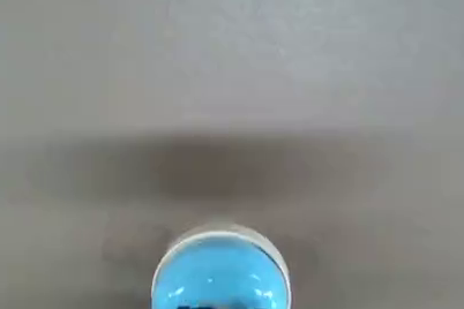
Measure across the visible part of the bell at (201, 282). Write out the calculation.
True size ≈ 5.9 cm
Edge pixels: (152, 280), (290, 286)
Apparent size = √((290 - 152)² + (286 - 280)²) = 138 px
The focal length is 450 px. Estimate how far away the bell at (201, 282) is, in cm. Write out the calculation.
Distance from the camera = focal length · true size / apparent size = 450 · 5.9 / 138 = 19.2 cm
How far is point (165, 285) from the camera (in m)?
0.18
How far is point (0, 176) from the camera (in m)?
0.20
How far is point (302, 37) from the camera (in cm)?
18.6
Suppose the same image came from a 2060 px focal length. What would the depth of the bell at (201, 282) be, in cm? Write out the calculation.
Distance from the camera = focal length · true size / apparent size = 2060 · 5.9 / 138 = 88.1 cm
